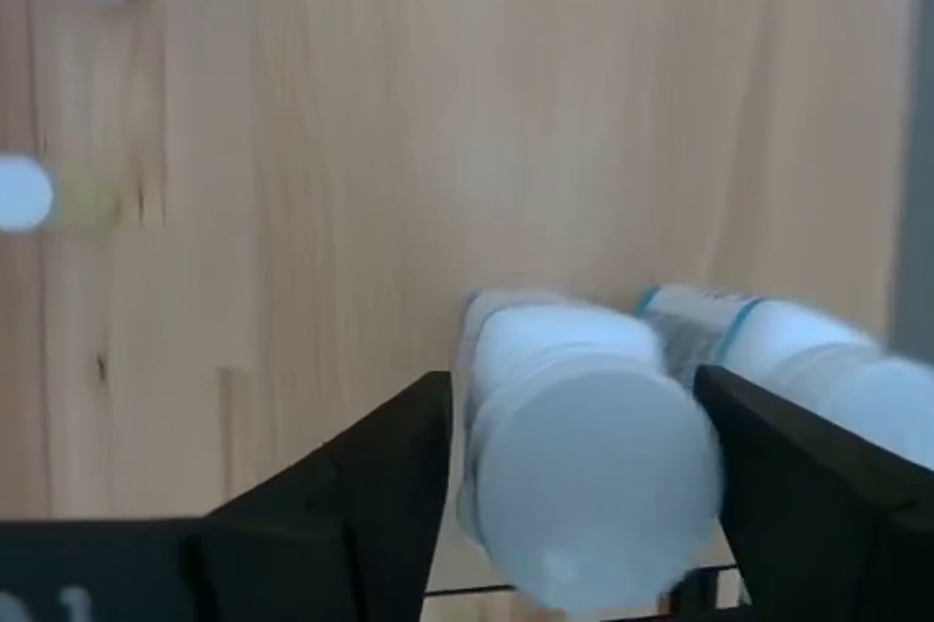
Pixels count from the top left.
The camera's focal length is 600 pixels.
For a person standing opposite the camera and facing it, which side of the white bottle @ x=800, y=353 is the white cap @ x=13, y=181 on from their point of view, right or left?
right
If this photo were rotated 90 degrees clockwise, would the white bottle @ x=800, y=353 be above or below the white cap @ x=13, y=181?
below
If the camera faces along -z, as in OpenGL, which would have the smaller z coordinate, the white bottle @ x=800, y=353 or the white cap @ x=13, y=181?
the white cap
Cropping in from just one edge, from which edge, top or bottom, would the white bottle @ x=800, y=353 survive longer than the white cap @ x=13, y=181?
top
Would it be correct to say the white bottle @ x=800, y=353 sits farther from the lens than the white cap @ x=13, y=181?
no
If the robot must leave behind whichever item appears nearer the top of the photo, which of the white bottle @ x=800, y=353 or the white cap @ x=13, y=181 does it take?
the white bottle
